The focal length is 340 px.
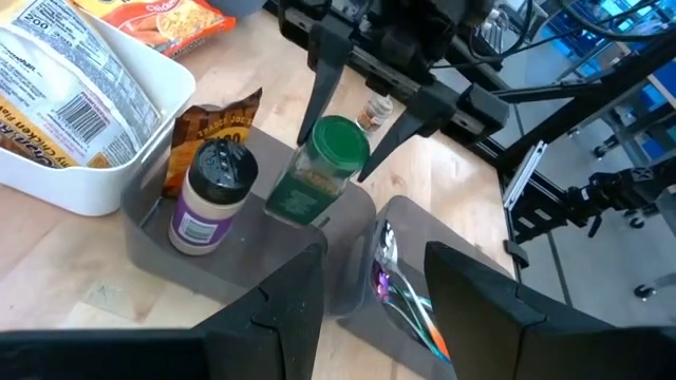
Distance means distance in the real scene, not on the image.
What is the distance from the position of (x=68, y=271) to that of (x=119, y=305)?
4.4 cm

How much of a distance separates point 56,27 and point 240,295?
24.3 cm

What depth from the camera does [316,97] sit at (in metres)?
0.235

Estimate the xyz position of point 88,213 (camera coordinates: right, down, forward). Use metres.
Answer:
(-0.201, 0.016, 0.270)

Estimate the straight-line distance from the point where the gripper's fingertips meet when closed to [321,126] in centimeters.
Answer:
14.0

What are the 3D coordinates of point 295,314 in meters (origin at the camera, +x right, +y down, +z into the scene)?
(-0.009, 0.024, 0.067)

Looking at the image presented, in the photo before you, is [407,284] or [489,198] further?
[489,198]

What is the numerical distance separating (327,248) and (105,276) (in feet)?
0.680

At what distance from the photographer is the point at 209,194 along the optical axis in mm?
232

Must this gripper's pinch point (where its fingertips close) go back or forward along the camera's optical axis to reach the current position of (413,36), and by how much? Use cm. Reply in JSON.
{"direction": "forward", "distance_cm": 12.4}

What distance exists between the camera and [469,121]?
252 millimetres

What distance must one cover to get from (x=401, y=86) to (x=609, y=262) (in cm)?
361.9

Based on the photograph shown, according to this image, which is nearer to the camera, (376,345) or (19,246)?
(19,246)

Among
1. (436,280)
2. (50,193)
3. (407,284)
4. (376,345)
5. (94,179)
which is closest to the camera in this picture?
(436,280)

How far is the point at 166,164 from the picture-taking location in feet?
0.936

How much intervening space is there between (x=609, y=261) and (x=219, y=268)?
144.57 inches

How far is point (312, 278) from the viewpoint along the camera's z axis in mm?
82

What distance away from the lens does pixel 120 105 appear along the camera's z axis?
273 mm

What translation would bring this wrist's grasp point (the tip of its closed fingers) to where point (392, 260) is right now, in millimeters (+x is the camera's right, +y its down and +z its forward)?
(49, 57, 283)

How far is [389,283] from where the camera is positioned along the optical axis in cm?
38.9

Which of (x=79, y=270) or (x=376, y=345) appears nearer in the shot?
(x=79, y=270)

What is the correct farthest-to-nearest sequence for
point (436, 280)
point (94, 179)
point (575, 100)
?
1. point (575, 100)
2. point (94, 179)
3. point (436, 280)

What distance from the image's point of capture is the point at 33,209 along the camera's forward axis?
0.259 metres

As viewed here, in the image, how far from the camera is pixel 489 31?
959 millimetres

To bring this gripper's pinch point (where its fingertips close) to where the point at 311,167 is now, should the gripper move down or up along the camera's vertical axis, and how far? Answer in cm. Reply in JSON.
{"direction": "up", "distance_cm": 3.7}

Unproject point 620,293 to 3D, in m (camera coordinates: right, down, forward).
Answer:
(2.256, 0.811, 2.730)

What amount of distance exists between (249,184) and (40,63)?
15.6 centimetres
